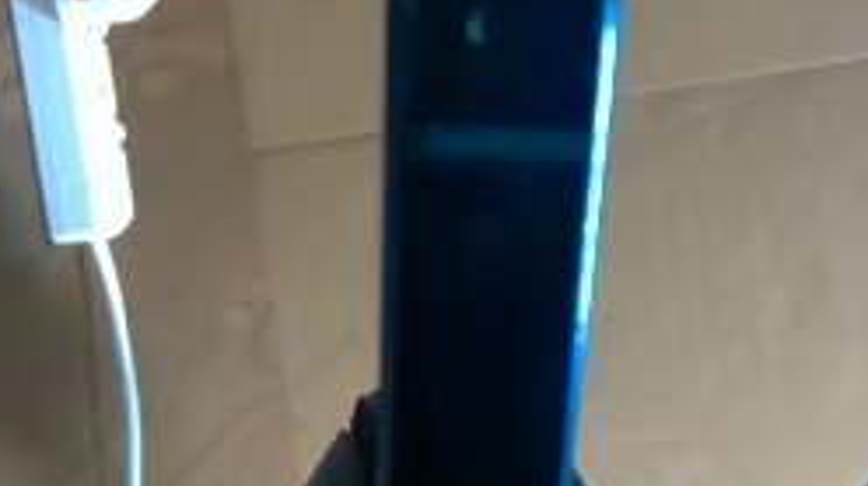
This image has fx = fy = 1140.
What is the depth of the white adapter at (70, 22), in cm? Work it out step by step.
Physical span ≈ 6.1 cm
Opposite edges: (16, 31), (147, 10)
Apparent span = √((147 - 16)² + (31 - 10)²) = 133 px
Distance = focal length · physical span / apparent span = 1140 · 6.1 / 133 = 52.3 cm
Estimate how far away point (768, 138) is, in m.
0.925
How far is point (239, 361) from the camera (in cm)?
84.7
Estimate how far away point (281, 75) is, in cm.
96.9
